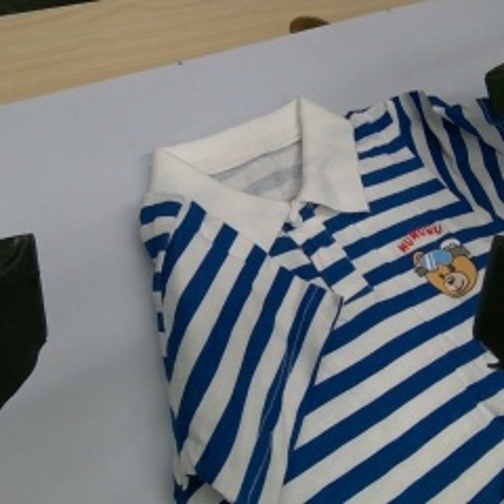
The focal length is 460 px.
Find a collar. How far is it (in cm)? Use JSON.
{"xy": [263, 158], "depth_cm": 27.2}
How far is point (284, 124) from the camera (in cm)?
28.9
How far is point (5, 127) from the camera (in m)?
0.250
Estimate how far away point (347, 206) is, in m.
0.270
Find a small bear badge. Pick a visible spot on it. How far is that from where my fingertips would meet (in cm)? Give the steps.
Where the fingertips would meet: at (271, 260), depth ≈ 11.2 cm
Small bear badge: at (446, 271), depth ≈ 26.6 cm
Forward = object depth − fingertip depth = 26.6 − 11.2 = 15.4 cm
Right of the fingertips ≈ 11.6 cm
Down from the fingertips ≈ 1.0 cm
Straight-line distance = √(forward² + right² + down²) = √(15.4² + 11.6² + 1.0²) = 19.3 cm
